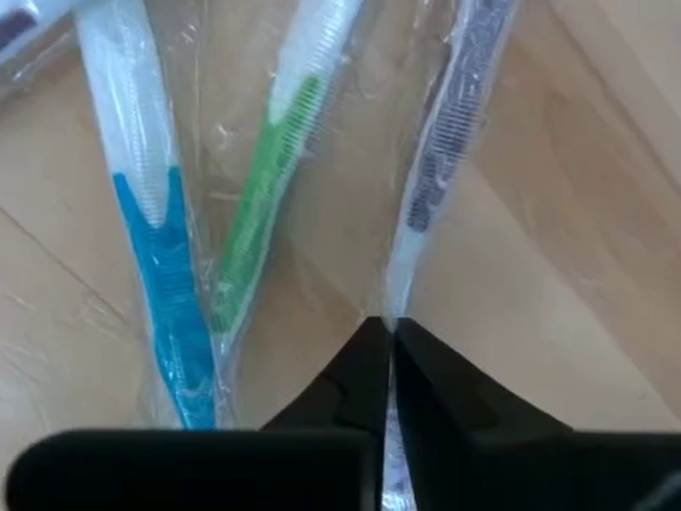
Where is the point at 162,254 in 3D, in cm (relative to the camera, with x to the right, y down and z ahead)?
(-3.7, 0.0, 9.7)

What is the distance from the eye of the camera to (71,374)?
117 millimetres

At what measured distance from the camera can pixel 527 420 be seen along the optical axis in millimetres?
60

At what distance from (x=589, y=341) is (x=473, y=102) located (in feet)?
0.224

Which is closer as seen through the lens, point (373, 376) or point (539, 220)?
point (373, 376)

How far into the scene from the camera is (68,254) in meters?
0.110

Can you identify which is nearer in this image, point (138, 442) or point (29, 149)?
point (138, 442)

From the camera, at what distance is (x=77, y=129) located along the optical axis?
104 millimetres

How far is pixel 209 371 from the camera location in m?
0.105

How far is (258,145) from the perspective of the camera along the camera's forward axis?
10.4 centimetres

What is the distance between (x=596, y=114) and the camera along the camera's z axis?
0.106m

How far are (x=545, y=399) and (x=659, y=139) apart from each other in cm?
7.1

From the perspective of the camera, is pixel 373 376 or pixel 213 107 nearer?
pixel 373 376

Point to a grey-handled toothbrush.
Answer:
[439,171]

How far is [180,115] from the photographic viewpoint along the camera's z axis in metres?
0.104

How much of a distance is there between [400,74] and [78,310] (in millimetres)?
95

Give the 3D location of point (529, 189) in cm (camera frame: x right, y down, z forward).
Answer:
(4.5, -1.6, 11.0)

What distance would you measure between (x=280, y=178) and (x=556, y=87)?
0.066 m
